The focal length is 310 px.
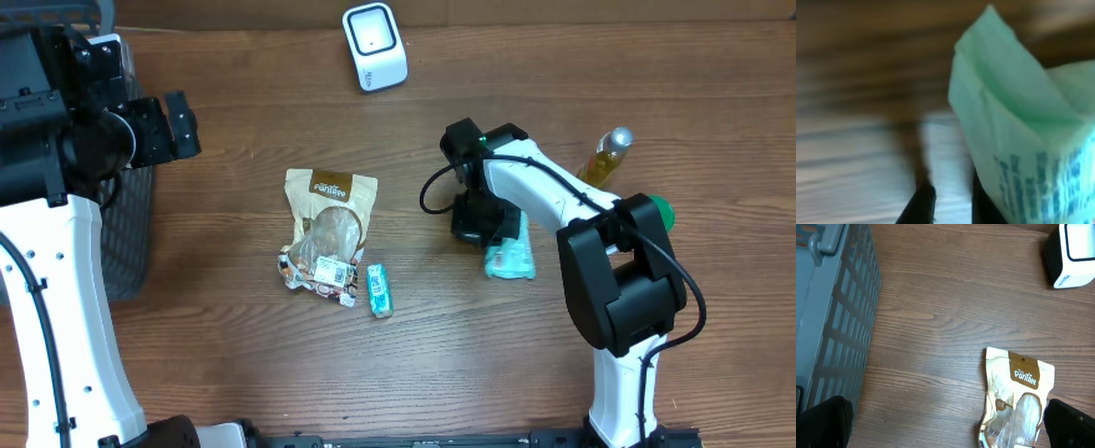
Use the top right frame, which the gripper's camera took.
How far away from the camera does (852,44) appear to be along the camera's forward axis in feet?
0.23

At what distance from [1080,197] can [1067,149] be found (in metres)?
0.02

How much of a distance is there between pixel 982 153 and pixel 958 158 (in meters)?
0.01

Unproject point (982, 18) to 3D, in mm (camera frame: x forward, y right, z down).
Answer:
(68, 8, -21)

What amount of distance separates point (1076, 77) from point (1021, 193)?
3.3 centimetres

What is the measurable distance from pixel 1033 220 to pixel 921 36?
0.189ft

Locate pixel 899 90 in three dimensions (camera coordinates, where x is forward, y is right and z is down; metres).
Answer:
(0.077, -0.011, -0.005)

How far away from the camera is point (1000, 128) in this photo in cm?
7.4

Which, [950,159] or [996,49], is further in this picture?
[950,159]

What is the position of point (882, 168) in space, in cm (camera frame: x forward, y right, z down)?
(9.2, -1.8, 1.6)

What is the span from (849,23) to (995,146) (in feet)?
0.15

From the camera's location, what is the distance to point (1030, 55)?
69mm

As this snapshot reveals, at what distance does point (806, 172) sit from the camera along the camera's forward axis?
0.09 metres

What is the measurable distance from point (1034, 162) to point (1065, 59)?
27 millimetres

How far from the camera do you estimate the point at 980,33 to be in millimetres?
69

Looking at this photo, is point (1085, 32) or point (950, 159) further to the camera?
point (950, 159)

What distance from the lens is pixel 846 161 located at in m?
0.09

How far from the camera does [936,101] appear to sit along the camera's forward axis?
0.08m

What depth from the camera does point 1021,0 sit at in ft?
0.22

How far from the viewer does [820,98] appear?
0.254ft

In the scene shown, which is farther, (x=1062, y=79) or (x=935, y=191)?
(x=935, y=191)
